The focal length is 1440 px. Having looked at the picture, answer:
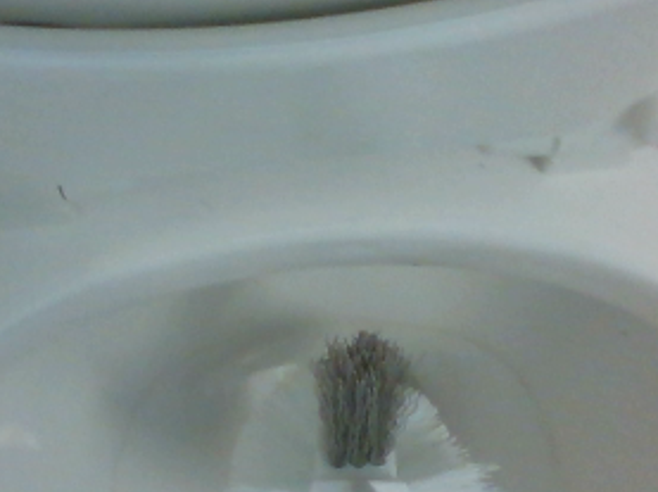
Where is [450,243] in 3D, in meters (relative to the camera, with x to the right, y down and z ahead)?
(0.031, -0.001, 0.373)

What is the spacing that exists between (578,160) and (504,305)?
14.2 centimetres

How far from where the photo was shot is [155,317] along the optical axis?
484 mm

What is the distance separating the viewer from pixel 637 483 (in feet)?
1.58

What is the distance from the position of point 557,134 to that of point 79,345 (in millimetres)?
188

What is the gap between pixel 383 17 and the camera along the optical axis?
0.26m

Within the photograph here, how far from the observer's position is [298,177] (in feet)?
1.18

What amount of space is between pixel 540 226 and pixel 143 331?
166 millimetres

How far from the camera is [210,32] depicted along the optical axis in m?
0.26

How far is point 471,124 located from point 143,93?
0.245 feet

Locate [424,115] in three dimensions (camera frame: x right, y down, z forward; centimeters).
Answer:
(1.9, -2.7, 29.9)

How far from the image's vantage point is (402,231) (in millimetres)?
367

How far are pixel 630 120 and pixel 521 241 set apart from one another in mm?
60

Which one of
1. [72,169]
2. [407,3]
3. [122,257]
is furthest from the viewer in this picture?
[122,257]

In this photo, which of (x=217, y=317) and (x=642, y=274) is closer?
(x=642, y=274)

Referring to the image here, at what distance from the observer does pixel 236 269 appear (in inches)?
14.66

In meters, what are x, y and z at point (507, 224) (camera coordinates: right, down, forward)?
(0.045, -0.005, 0.369)

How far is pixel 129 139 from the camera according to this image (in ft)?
0.97

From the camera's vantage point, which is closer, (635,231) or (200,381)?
(635,231)

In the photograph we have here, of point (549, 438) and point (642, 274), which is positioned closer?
point (642, 274)

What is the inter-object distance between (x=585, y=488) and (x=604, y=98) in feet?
0.78

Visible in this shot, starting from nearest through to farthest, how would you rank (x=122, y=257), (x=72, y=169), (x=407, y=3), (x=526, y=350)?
(x=407, y=3)
(x=72, y=169)
(x=122, y=257)
(x=526, y=350)

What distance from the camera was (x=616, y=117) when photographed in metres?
0.32
